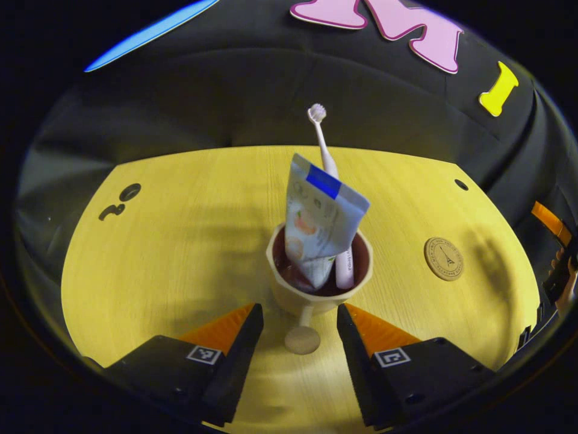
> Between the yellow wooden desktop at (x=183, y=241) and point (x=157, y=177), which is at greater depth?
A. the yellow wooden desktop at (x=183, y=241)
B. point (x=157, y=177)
B
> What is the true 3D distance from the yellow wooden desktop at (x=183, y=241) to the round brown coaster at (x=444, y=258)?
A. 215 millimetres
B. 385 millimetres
B
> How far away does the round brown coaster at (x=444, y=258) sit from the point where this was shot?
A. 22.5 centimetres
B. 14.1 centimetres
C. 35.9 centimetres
A
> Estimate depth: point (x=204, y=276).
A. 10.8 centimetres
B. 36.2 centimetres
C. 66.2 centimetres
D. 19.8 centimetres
D
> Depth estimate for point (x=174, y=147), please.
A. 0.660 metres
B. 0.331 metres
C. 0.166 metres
B
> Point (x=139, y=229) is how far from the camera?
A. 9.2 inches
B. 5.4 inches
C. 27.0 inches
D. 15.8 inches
A
